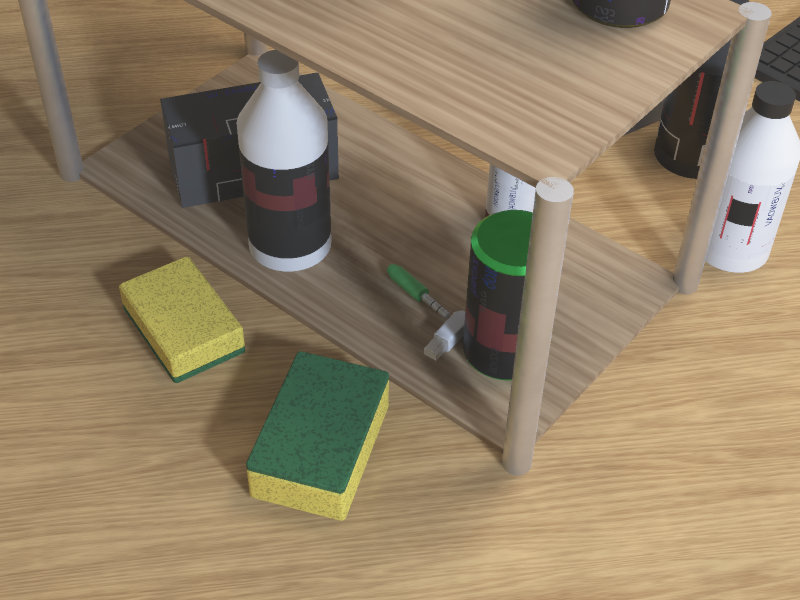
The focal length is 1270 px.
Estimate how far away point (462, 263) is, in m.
1.05
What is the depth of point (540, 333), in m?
0.80
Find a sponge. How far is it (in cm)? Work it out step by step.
Location: (318, 435)
Edges: (290, 506), (344, 362)
Apparent span = √((344 - 290)² + (506 - 362)²) = 154 px
Physical span ≈ 11.4 cm
Distance = focal length × physical span / apparent span = 1270 × 11.4 / 154 = 94.0 cm
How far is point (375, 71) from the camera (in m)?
0.80
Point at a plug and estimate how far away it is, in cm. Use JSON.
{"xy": [415, 288], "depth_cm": 101.3}
